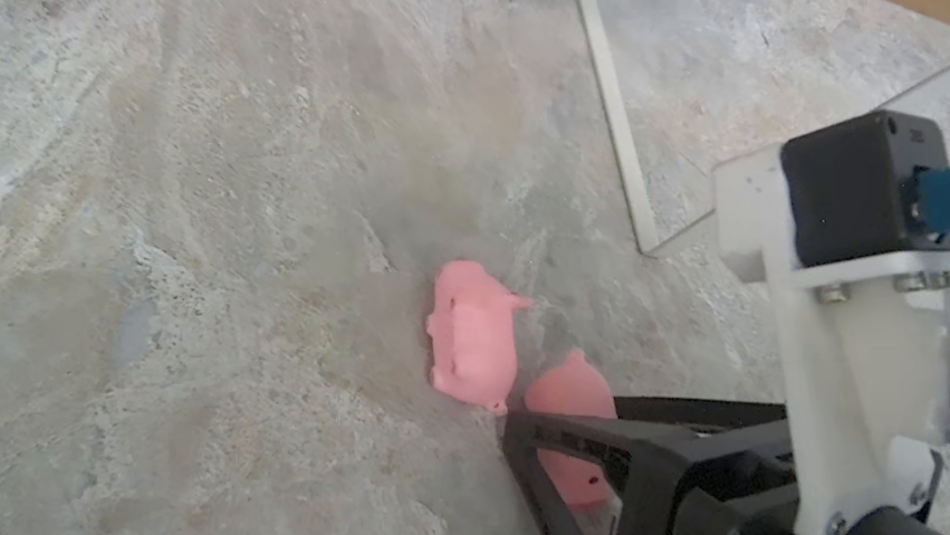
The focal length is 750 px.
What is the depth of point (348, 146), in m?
0.291
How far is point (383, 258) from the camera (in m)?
0.277
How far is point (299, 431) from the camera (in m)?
0.236
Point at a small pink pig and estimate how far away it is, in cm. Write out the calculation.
Location: (473, 308)
Opposite edges: (426, 324), (514, 344)
Apparent size = sqrt((514 - 426)**2 + (344 - 324)**2) = 90 px
True size ~ 3.1 cm
Depth = focal length * true size / apparent size = 750 * 3.1 / 90 = 25.8 cm
